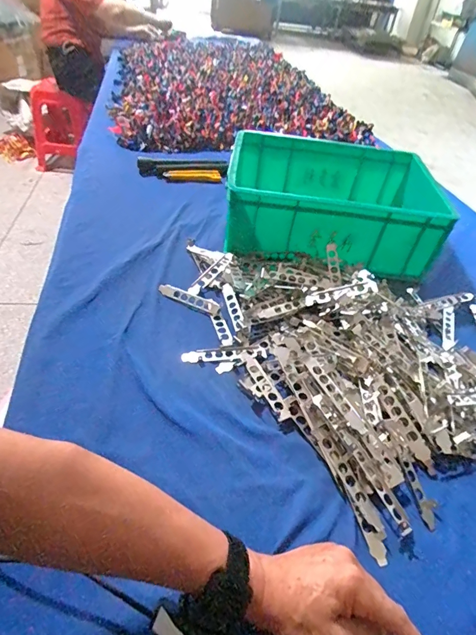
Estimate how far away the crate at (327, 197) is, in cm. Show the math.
Edges: (226, 190), (455, 223)
Actual span ≈ 48.3 cm
Apparent span = √((455 - 226)² + (223 - 190)²) = 231 px
Focal length ≈ 390 px
Depth = focal length · actual span / apparent span = 390 · 48.3 / 231 = 81.5 cm
